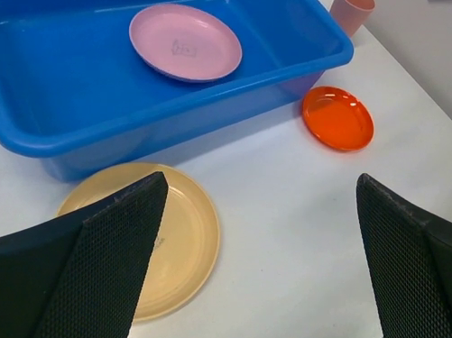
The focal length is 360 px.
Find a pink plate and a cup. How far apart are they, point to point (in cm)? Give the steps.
Pink plate: at (181, 41), depth: about 64.1 cm
Cup: at (352, 6), depth: about 71.3 cm
Gap across the image: about 33.7 cm
Depth gap = 71.3 - 64.1 = 7.2 cm
Straight-line distance = sqrt(gap across the image^2 + depth gap^2) = sqrt(33.7^2 + 7.2^2) = 34.5 cm
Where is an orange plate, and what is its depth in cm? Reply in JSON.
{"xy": [336, 117], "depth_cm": 69.7}
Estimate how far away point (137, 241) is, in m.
0.120
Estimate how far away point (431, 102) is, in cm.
83.9
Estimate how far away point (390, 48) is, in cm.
91.9
